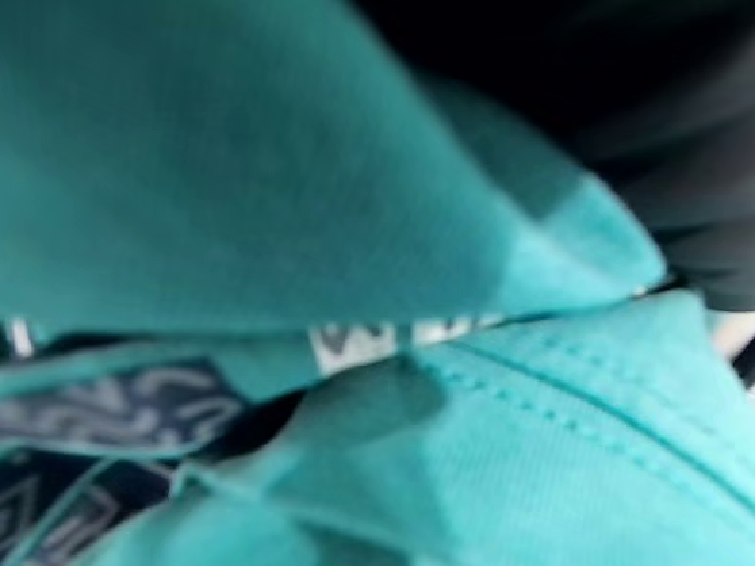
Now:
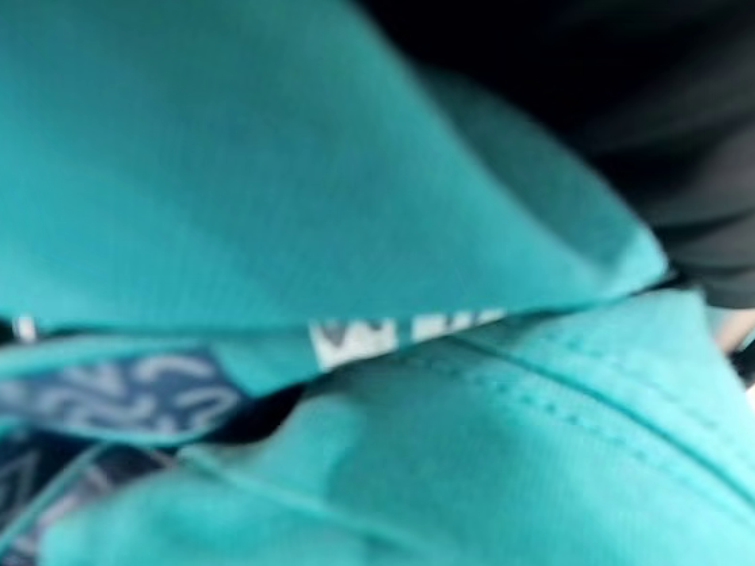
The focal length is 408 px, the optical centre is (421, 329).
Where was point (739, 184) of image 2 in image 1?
on the gripper
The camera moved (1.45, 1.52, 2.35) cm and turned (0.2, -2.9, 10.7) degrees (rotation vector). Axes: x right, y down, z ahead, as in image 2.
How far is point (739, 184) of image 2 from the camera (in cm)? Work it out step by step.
Same point in image 1: it moves with the camera, so can't triangulate
Estimated depth ≈ 6.7 cm
